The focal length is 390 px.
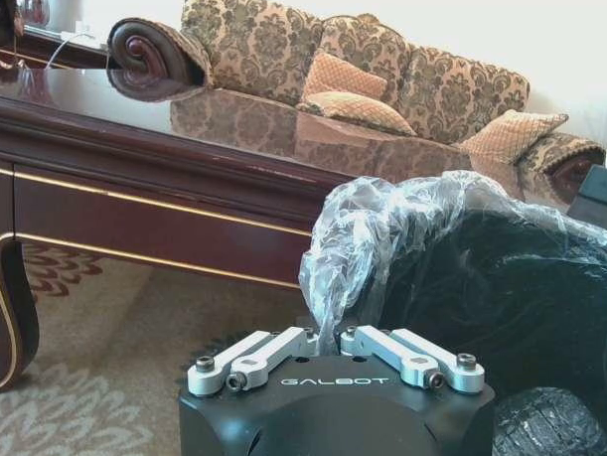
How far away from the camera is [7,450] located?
57.9 centimetres

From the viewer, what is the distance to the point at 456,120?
226.2 cm

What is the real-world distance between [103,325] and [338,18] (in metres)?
2.028

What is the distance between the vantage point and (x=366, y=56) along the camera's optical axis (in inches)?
85.69

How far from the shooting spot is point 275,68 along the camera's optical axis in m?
2.124

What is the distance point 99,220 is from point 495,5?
8.848ft

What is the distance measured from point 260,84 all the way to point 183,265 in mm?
1755

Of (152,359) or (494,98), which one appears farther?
(494,98)

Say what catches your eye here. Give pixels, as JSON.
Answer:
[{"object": "bin", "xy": [509, 288]}]

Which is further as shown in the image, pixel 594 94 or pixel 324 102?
pixel 594 94

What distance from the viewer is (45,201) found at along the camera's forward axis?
53.8 centimetres

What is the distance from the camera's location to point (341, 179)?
52.8 cm

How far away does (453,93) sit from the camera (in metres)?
2.233

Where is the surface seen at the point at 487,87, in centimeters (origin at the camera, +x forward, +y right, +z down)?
(224.5, 105.3, -80.4)

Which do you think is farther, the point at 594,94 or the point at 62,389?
the point at 594,94

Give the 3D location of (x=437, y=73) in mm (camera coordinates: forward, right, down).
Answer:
(2215, 757, -876)

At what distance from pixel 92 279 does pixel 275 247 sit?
2.185 ft

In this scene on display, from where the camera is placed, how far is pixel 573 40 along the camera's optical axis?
8.128 ft
